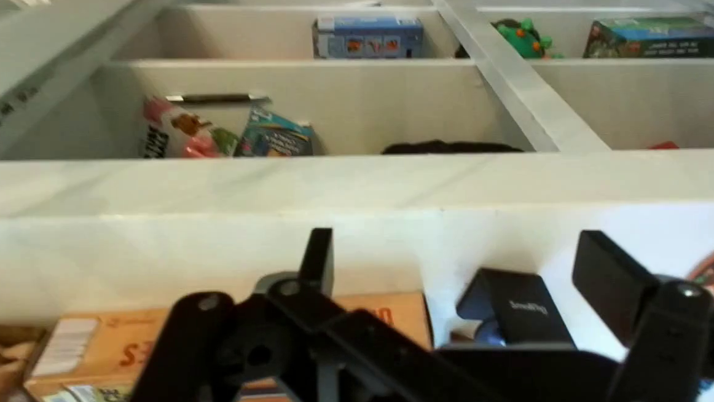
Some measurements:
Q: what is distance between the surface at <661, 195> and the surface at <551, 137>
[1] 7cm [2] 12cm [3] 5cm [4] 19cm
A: [2]
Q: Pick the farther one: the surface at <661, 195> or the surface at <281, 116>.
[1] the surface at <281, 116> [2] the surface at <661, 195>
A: [1]
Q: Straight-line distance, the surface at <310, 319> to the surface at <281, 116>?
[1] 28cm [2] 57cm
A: [2]
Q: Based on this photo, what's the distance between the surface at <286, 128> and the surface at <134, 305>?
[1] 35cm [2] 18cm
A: [1]
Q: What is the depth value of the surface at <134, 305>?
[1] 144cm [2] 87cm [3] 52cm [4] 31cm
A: [4]
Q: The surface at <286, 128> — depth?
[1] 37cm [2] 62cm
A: [2]
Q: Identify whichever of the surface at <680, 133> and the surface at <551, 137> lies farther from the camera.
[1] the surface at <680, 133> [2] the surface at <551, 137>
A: [1]
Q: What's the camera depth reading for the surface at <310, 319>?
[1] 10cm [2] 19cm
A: [1]
